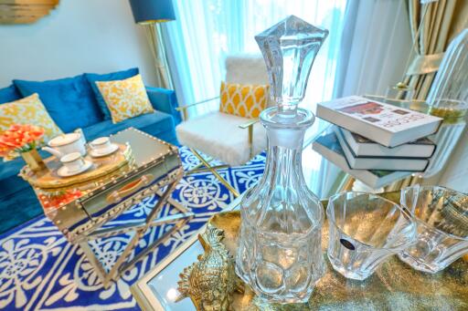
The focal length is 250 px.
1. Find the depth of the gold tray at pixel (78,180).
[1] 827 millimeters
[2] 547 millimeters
1
